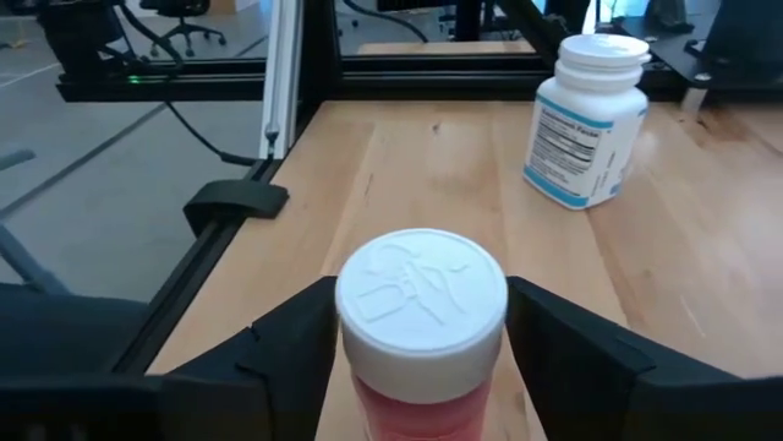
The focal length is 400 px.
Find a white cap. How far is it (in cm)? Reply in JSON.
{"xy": [422, 306], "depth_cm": 8.1}
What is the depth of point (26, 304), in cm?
43.3
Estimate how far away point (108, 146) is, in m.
1.809
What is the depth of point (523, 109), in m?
0.331
